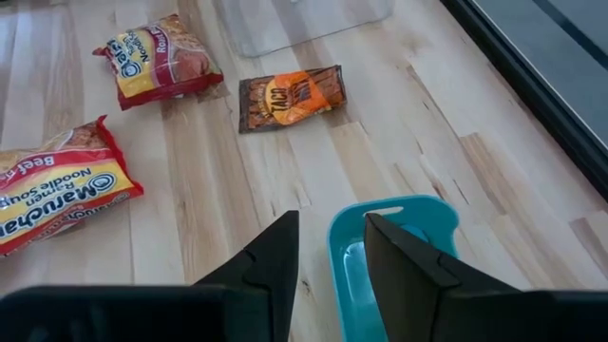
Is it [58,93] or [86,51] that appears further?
[86,51]

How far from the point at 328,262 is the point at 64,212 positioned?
0.772 ft

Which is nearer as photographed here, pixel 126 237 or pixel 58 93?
pixel 126 237

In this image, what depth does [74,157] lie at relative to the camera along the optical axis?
291mm

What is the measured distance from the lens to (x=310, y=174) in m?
0.32

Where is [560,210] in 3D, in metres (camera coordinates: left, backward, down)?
(-0.248, -0.297, 0.038)

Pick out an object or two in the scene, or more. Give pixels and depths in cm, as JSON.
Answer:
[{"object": "small teal plastic bin", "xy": [353, 271], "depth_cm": 27.3}]

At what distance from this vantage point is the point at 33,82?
0.39 metres

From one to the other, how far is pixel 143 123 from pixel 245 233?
0.18m

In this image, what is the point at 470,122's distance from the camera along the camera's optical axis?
1.130ft

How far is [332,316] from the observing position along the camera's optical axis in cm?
26.1

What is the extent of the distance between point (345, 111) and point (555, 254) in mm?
244

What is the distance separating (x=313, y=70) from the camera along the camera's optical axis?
0.36m

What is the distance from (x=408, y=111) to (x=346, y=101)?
0.07 metres

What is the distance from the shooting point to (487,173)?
316 millimetres

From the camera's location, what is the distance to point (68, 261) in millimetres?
286

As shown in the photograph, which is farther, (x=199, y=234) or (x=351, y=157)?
(x=351, y=157)

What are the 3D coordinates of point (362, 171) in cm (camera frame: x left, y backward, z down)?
(-6.0, -32.1, 0.0)
